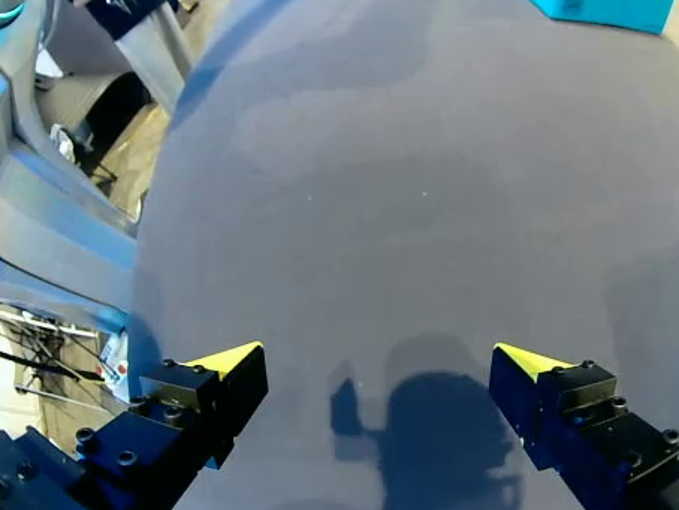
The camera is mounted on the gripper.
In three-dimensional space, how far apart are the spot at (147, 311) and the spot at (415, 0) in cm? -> 60.6
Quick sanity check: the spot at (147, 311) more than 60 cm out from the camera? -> no
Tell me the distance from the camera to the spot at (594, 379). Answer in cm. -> 5.8
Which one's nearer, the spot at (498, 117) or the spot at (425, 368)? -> spot at (425, 368)
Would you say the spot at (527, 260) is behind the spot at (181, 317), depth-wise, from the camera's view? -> no
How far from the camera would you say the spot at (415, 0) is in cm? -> 39.1
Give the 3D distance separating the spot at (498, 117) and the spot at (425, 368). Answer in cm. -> 25.8
